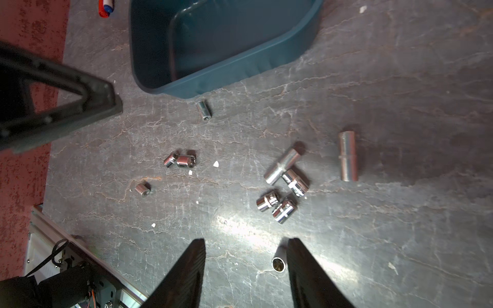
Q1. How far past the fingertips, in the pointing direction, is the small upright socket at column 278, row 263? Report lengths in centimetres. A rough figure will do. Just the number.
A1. 6

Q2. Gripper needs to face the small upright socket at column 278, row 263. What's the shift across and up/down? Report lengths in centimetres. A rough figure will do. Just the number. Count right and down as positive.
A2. (+4, +10)

